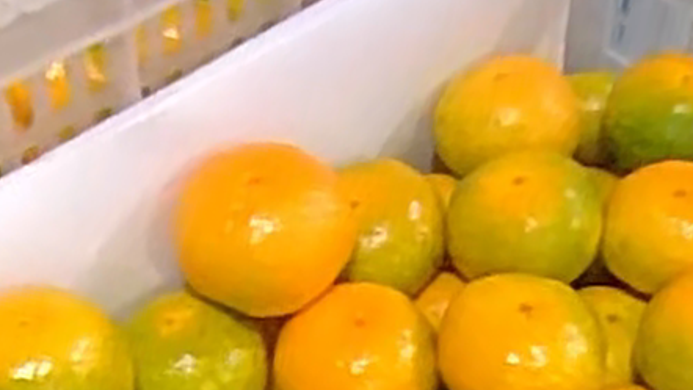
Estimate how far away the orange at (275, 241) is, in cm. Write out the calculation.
Edges: (171, 230), (356, 230)
Physical size ≈ 7.2 cm
Apparent size = 356 - 171 = 185 px
Focal length ≈ 1240 px
Distance = focal length × physical size / apparent size = 1240 × 7.2 / 185 = 48.3 cm
